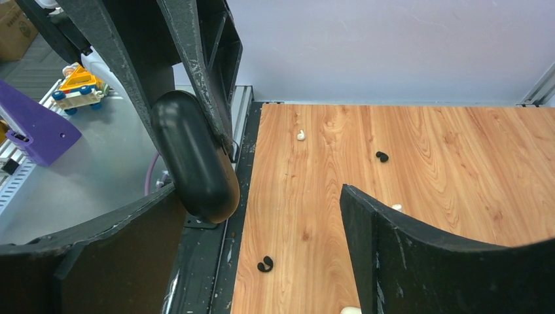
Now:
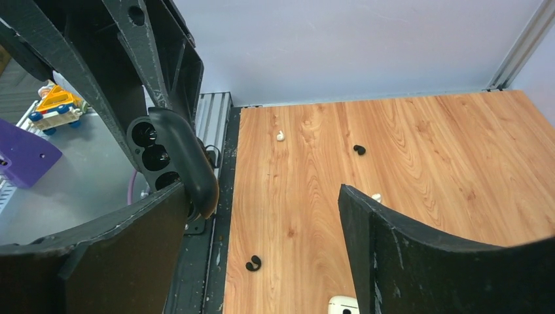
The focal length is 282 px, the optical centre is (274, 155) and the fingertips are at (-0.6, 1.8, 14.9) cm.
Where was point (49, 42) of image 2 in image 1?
[87, 14]
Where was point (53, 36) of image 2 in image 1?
[93, 10]
